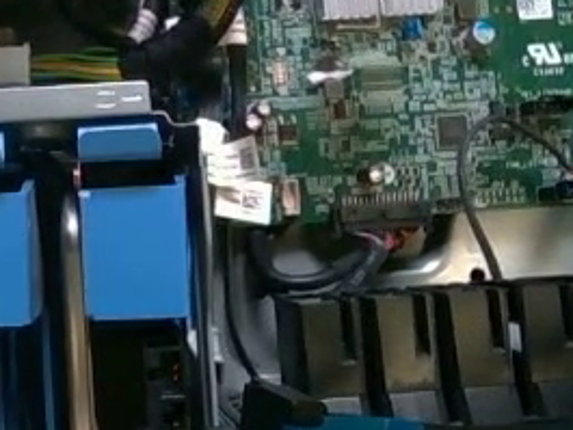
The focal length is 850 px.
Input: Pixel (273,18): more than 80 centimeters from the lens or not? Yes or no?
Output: No.
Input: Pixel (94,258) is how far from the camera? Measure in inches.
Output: 7 inches.
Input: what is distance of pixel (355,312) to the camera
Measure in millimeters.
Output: 245 millimeters.
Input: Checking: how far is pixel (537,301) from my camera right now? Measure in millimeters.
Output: 255 millimeters.
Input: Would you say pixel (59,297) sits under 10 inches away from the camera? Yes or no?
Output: Yes.
